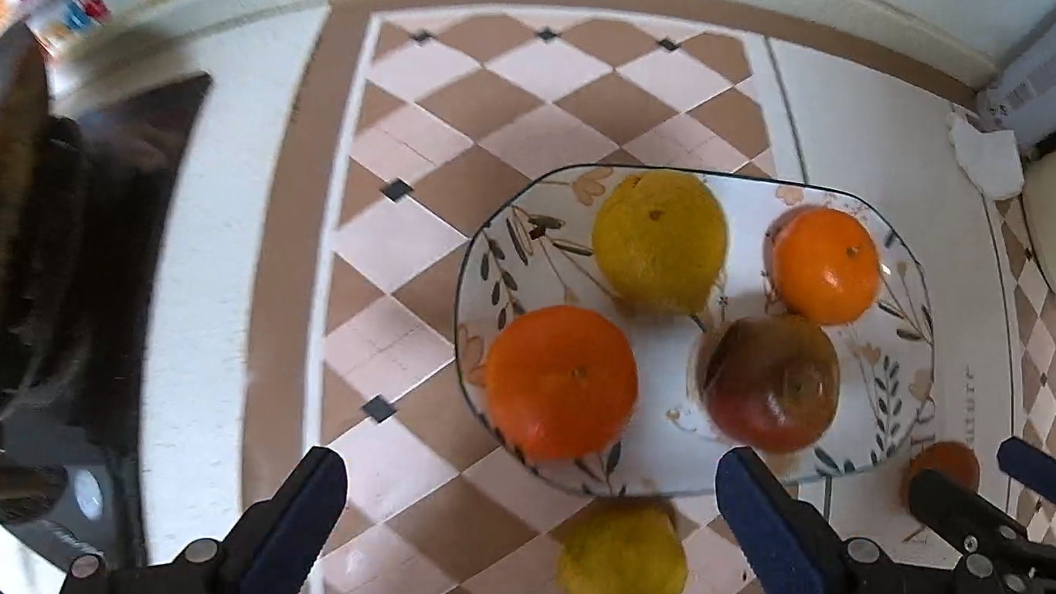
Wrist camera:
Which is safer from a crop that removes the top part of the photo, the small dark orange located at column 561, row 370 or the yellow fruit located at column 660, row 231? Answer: the small dark orange
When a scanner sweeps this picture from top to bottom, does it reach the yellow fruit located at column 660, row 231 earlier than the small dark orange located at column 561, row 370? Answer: yes
